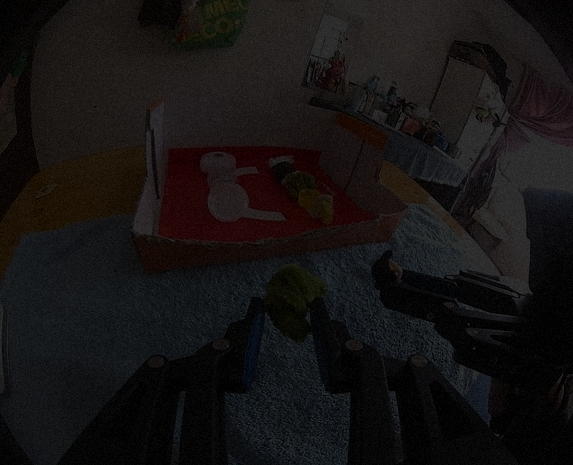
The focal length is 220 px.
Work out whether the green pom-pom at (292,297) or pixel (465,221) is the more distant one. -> pixel (465,221)
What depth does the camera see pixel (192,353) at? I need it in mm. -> 128
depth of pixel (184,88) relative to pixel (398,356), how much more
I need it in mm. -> 697
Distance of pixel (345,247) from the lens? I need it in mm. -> 234
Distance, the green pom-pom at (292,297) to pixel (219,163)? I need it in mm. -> 230
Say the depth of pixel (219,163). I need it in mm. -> 268
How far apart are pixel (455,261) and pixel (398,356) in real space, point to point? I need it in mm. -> 227
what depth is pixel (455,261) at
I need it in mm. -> 280
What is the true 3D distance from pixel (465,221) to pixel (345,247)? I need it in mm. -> 2505
